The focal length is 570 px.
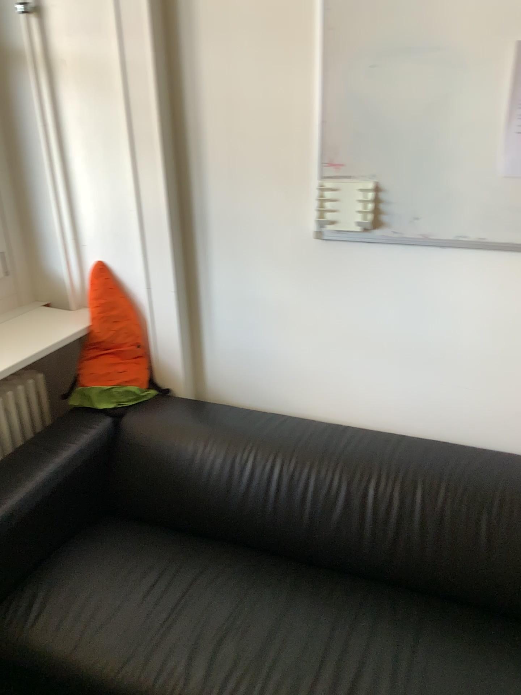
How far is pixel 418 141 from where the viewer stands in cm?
145

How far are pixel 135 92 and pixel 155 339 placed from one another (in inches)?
31.4

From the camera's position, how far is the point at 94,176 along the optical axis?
1.90 metres

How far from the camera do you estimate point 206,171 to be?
175 centimetres

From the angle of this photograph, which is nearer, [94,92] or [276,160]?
[276,160]

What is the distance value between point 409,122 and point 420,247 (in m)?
0.32

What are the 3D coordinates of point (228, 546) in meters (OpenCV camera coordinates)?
(-0.09, 0.62, 1.72)

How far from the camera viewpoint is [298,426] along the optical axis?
1.89 m

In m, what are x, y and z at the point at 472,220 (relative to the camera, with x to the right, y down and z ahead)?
(0.55, -0.31, 1.47)

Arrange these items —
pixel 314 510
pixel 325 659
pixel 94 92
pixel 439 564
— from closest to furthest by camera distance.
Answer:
1. pixel 325 659
2. pixel 439 564
3. pixel 314 510
4. pixel 94 92

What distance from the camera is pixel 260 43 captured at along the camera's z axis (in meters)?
1.54

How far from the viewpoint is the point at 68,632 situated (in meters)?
1.39

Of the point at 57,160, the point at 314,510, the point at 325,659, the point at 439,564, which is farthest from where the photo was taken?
the point at 57,160

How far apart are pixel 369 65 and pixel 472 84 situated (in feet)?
0.84

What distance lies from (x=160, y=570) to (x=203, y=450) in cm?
36

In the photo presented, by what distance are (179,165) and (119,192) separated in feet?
0.78

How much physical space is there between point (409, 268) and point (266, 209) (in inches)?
18.0

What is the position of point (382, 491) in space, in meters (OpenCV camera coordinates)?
(0.34, 0.42, 1.58)

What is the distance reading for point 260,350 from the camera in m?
1.91

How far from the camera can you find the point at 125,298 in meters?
1.99

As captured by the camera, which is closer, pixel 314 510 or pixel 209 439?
pixel 314 510

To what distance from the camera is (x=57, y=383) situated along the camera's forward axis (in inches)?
89.8

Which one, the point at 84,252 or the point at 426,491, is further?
the point at 84,252
